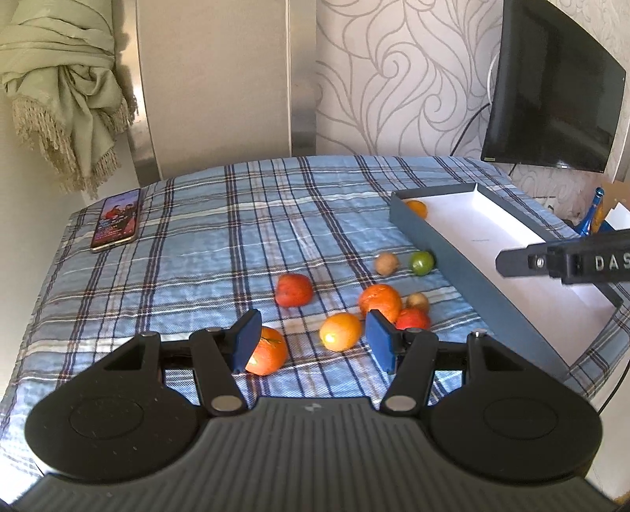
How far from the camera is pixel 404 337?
0.332 feet

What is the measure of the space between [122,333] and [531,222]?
0.514 m

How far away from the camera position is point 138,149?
1.634ft

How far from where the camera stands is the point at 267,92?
1.674 feet

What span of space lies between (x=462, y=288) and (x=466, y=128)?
0.579 metres

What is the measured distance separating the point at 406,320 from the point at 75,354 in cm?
31.8

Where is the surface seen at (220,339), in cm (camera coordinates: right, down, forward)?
(-3.4, 3.3, 9.9)

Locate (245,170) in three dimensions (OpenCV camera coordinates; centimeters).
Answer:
(-11.5, -12.8, 47.1)

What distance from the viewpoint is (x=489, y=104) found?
0.594 meters

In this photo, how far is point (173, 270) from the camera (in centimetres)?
30.9

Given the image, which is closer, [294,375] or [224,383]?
[224,383]

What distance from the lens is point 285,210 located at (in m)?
0.412

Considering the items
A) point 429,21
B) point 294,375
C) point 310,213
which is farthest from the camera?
point 429,21

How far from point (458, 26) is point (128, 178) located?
2.812ft

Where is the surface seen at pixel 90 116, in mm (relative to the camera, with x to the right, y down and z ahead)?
(-380, -222, 356)

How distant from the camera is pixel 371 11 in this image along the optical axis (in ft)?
1.552

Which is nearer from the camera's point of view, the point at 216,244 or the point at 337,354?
the point at 337,354

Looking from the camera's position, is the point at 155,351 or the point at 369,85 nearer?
the point at 155,351

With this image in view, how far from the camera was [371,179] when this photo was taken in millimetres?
493

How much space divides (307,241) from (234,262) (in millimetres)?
89

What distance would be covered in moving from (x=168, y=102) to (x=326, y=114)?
340 mm

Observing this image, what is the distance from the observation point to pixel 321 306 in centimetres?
27.5

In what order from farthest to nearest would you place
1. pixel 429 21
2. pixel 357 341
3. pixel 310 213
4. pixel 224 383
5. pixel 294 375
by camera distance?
pixel 429 21
pixel 310 213
pixel 357 341
pixel 294 375
pixel 224 383
